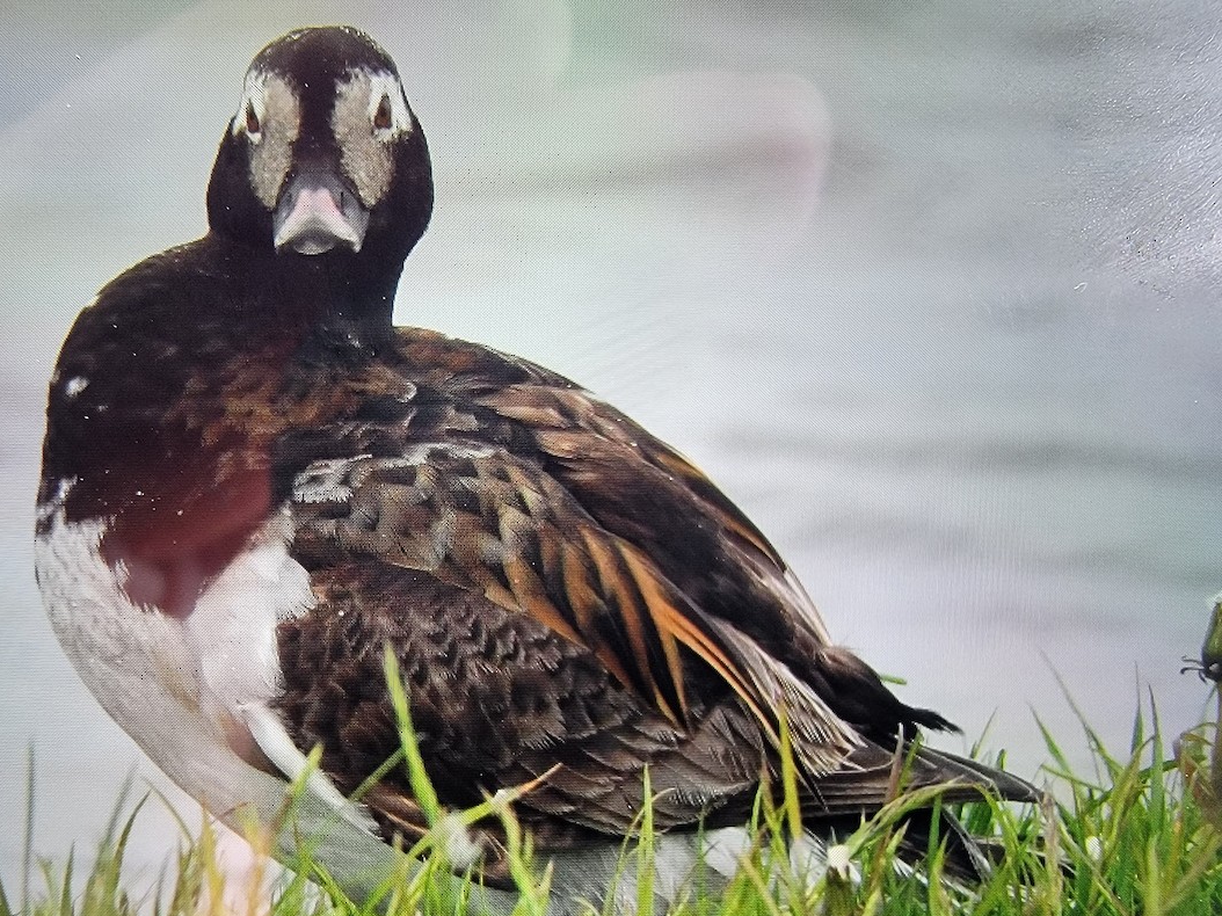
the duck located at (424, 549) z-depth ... 0.440 metres
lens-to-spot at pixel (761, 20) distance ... 0.473 metres
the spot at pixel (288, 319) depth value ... 0.466 metres
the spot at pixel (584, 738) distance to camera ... 0.437 metres
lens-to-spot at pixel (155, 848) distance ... 0.453 metres
